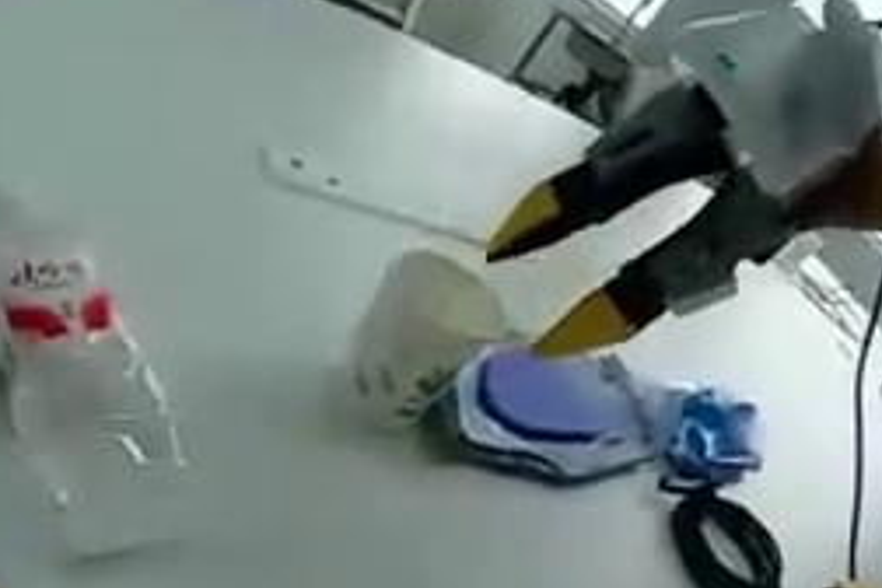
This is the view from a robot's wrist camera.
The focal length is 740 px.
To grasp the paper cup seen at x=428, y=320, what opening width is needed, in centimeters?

5.8

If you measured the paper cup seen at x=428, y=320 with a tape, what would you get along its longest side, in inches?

3.5

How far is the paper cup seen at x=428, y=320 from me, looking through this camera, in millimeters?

352

